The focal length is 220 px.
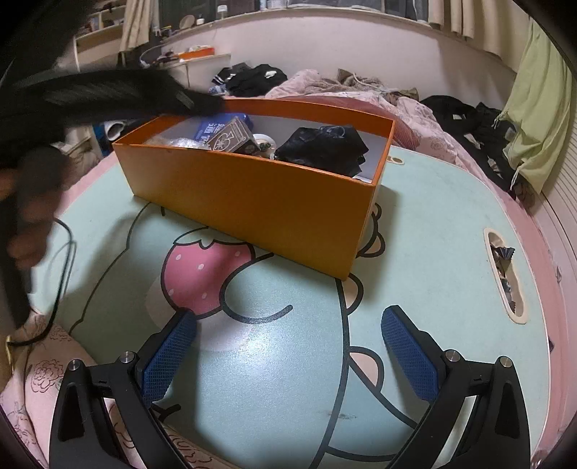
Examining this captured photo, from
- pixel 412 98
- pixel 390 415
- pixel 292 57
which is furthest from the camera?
pixel 292 57

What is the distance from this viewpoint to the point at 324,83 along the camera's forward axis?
83.4cm

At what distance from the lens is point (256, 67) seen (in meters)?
1.023

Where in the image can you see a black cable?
(63, 275)

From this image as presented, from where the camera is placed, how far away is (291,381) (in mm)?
93

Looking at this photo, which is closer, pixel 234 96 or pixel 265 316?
pixel 265 316

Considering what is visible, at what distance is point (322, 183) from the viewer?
0.294ft

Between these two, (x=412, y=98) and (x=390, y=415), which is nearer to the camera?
(x=390, y=415)

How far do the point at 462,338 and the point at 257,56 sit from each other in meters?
1.586

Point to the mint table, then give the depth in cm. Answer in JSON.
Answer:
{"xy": [433, 252], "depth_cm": 14.2}

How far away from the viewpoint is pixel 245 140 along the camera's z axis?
161 millimetres

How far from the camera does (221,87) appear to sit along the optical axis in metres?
1.072

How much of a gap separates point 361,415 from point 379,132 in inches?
8.00

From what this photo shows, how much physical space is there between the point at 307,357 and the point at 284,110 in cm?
20.8

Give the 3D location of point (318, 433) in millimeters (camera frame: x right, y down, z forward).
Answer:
(14, 86, 74)

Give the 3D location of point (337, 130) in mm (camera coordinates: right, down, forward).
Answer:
(29, -68, 118)

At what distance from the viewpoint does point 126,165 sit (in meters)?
0.165

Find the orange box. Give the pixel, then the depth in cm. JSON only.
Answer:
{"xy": [252, 194], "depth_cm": 11.4}

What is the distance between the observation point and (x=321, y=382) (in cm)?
9.2

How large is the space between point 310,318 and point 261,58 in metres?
1.527
